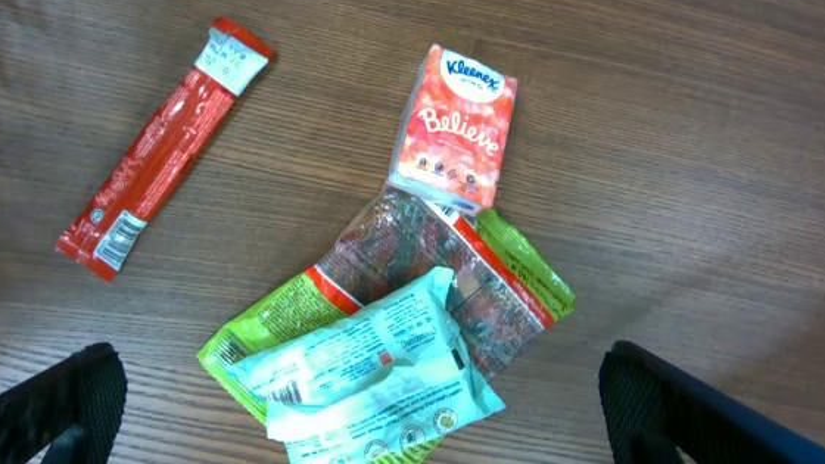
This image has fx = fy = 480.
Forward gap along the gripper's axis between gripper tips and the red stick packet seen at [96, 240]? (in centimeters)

About 14.5 cm, forward only.

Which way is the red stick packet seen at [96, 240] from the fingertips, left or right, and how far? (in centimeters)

Something like 14.2 cm left.

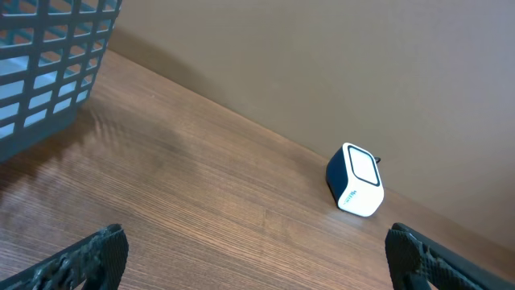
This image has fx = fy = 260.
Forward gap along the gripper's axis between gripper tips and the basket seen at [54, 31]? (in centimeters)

About 15.4 cm, forward only.

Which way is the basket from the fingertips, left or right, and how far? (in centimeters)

Something like 16.2 cm left.

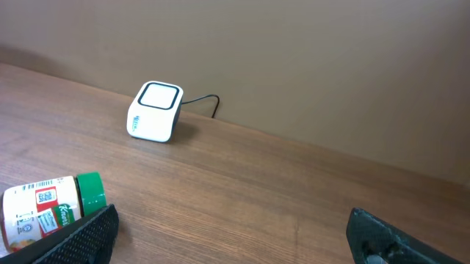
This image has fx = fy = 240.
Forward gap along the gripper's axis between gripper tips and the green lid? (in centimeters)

About 13.8 cm, forward only.

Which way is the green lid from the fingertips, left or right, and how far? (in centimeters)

Something like 15.6 cm left.

